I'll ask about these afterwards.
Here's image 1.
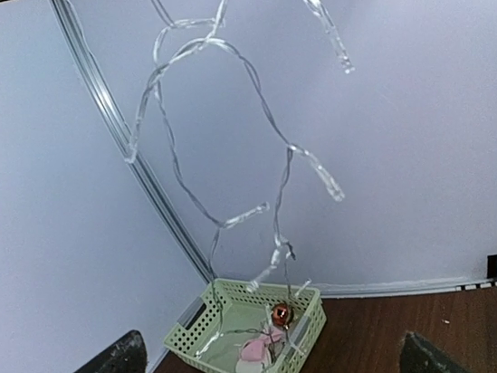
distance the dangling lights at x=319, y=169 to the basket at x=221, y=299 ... 0.395 m.
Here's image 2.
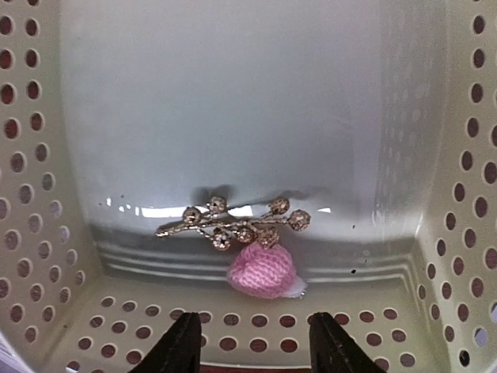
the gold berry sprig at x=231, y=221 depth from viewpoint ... 0.124 m.
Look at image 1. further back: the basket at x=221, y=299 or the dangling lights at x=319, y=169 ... The basket.
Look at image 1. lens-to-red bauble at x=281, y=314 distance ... 0.558 m.
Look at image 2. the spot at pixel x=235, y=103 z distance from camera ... 0.107 m.
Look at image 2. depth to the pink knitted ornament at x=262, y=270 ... 0.116 m.
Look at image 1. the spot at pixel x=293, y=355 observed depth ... 0.437 m.
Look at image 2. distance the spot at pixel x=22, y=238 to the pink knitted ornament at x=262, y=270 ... 0.112 m.
